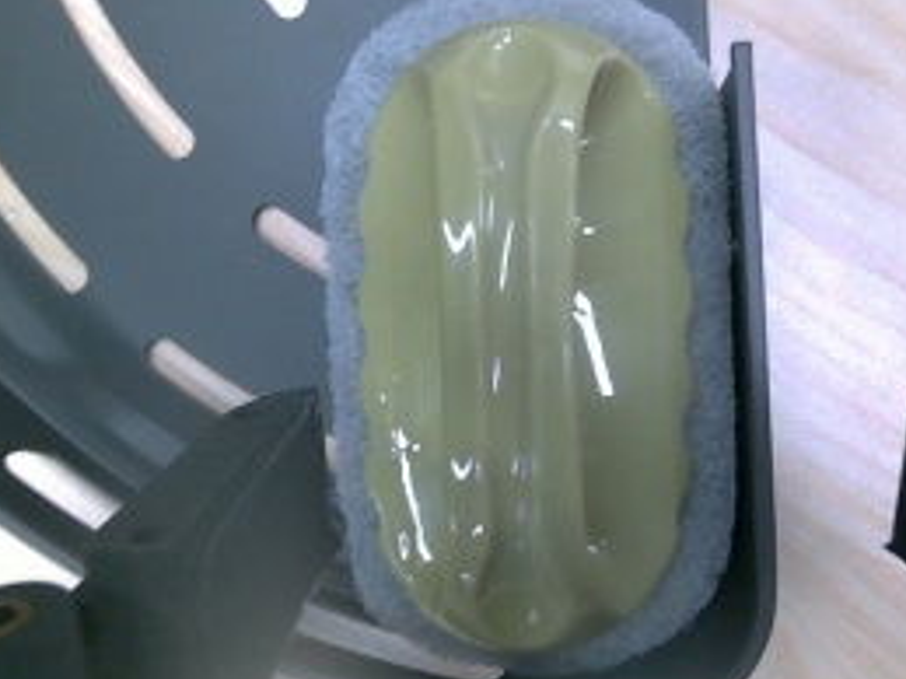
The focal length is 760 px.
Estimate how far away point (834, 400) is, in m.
0.174
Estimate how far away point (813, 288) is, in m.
0.172
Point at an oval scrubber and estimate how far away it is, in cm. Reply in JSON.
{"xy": [533, 474], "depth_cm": 12.5}
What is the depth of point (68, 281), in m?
0.177
